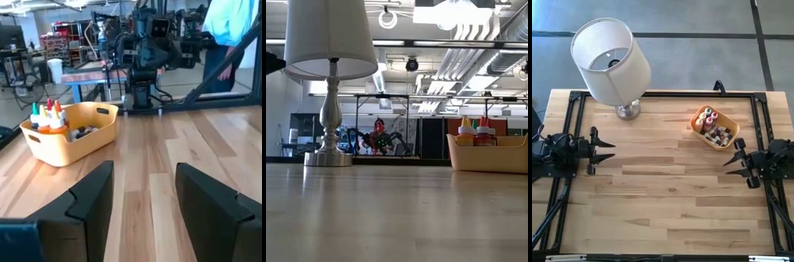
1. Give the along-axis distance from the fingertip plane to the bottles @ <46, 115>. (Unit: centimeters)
36.0
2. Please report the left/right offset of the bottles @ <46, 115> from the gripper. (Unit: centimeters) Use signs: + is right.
-17.6
